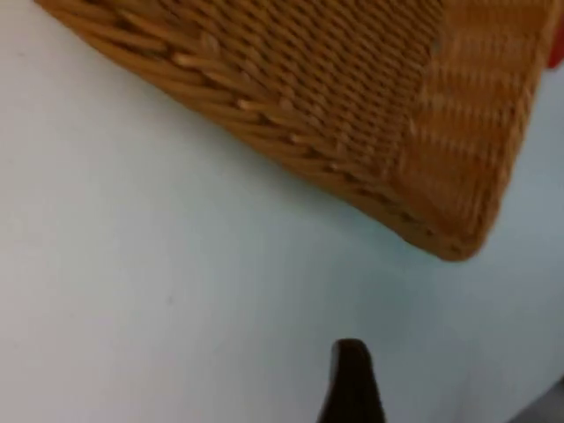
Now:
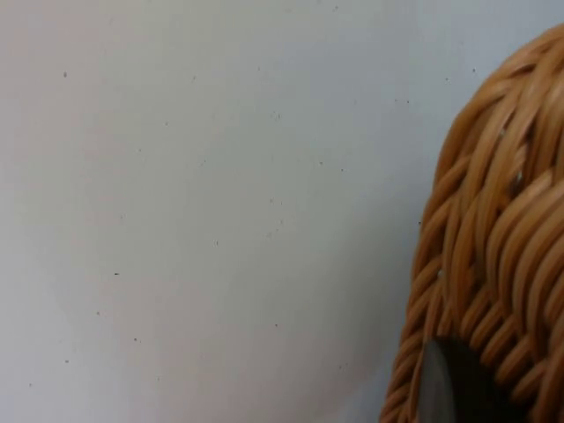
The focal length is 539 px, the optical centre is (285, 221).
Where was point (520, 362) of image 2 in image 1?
on the gripper
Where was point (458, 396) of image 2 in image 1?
on the gripper
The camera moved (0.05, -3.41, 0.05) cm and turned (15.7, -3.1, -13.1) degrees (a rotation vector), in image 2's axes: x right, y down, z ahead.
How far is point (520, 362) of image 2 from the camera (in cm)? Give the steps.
Same point in image 1: it moves with the camera, so can't triangulate
Depth ~ 10.6 cm
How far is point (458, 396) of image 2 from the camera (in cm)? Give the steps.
Same point in image 1: it moves with the camera, so can't triangulate
Depth ~ 9.2 cm
